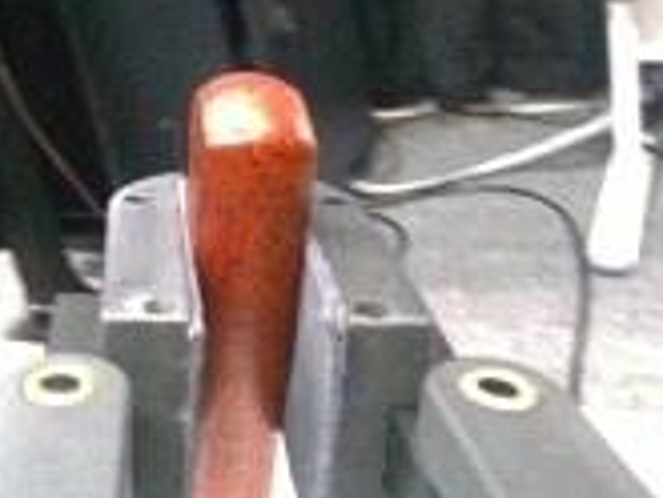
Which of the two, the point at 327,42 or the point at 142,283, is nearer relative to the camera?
the point at 142,283

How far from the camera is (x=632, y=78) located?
1.798 meters

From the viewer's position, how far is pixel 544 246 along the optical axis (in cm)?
173.8

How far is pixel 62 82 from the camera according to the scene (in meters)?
1.480

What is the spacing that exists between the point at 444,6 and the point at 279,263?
209.8 centimetres

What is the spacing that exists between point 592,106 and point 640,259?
595 mm

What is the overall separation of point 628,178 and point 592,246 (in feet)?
0.644

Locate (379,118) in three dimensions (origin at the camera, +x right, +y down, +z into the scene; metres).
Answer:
(0.113, -0.335, 2.277)

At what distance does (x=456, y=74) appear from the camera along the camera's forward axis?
218.6cm

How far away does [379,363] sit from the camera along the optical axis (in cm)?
7.9

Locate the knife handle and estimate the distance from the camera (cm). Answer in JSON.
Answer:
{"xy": [251, 226], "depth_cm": 8.6}

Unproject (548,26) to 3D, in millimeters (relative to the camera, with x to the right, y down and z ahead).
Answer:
(481, -515, 2113)

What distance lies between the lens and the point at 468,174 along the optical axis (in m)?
1.990

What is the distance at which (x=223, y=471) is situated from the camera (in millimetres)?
99

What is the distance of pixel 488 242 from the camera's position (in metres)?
1.778

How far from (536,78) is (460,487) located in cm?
221.1

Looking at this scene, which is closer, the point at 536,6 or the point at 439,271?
the point at 439,271

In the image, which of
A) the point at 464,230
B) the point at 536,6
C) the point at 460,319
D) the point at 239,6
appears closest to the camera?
the point at 239,6
